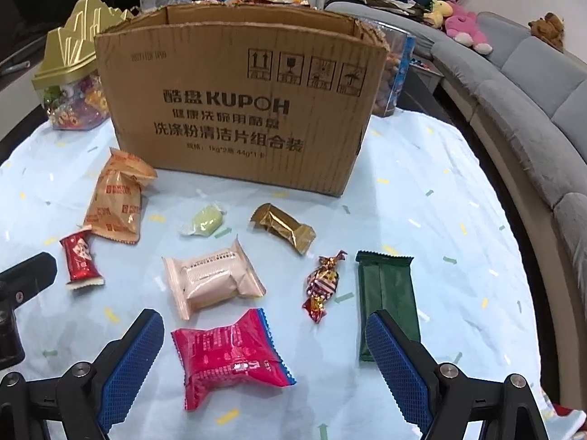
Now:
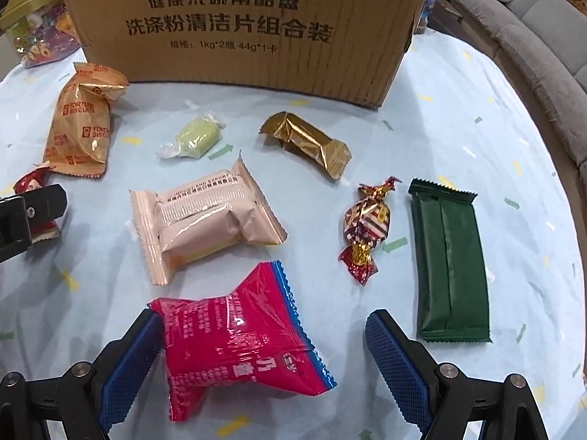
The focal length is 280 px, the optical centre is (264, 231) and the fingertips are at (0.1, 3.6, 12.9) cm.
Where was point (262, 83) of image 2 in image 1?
[254, 178]
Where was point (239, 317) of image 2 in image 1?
[238, 338]
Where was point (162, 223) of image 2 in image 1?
[187, 281]
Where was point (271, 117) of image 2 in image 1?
[259, 208]
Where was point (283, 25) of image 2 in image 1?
[268, 139]
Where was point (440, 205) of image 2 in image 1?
[379, 268]
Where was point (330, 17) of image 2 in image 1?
[301, 134]
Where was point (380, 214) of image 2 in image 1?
[330, 277]
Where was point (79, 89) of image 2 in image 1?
[120, 175]
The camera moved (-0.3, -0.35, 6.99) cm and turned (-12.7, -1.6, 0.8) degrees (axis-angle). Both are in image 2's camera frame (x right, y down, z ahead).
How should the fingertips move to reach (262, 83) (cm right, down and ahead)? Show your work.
In image 1: (254, 178)
Lens distortion: too large to triangulate
Estimated depth ≈ 17.5 cm
Right of the camera ≈ -0.2 cm
Down from the camera ≈ -10.4 cm
From the fingertips = (right, down, depth) - fingertips = (-0.2, -10.4, 17.5) - (0.1, 3.6, 12.9) = (-0.3, -14.0, 4.6) cm
Between the fingers? no
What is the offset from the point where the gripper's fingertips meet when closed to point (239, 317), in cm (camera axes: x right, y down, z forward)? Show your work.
In image 1: (238, 338)
Lens distortion: too large to triangulate
Estimated depth ≈ 9.2 cm
Right of the camera = (x - centre x) · depth / focal length = (239 - 264) · 9.2 / 280 = -0.8 cm
Down from the camera = (y - centre y) · depth / focal length = (317 - 231) · 9.2 / 280 = 2.8 cm
From the fingertips = (right, down, depth) - fingertips = (-0.8, 2.8, 9.2) - (0.1, 3.6, 12.9) = (-0.9, -0.8, -3.7) cm
Between the fingers? maybe
